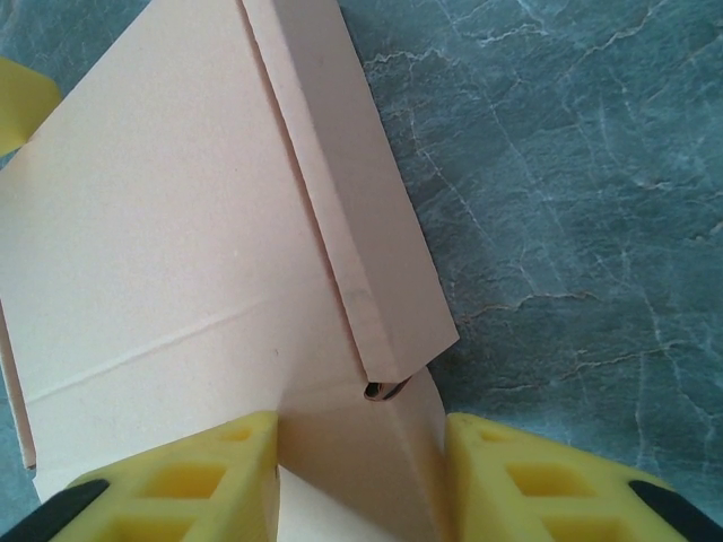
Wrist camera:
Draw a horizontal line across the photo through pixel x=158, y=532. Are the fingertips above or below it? above
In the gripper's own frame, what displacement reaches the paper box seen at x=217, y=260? left: 33 mm; up: 31 mm; forward: 20 mm
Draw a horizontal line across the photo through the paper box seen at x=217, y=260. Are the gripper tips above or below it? below
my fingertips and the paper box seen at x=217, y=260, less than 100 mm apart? yep
